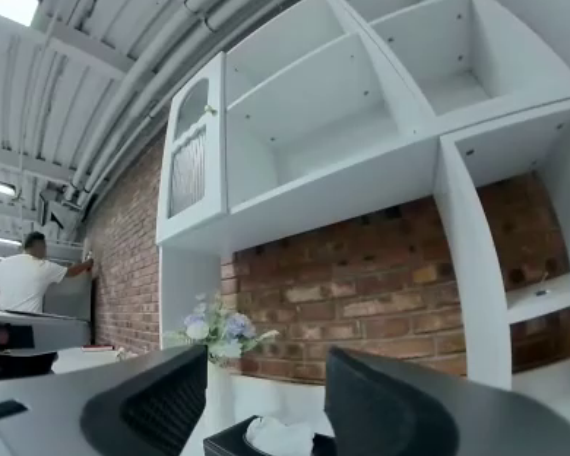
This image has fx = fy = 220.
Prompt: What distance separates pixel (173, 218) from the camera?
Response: approx. 54.3cm

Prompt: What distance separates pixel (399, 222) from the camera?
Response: approx. 54.6cm

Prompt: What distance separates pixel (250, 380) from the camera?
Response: approx. 57.2cm

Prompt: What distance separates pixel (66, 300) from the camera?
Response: approx. 149.5cm

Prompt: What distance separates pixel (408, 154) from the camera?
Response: approx. 31.5cm

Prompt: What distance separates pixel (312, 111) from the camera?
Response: approx. 59.3cm

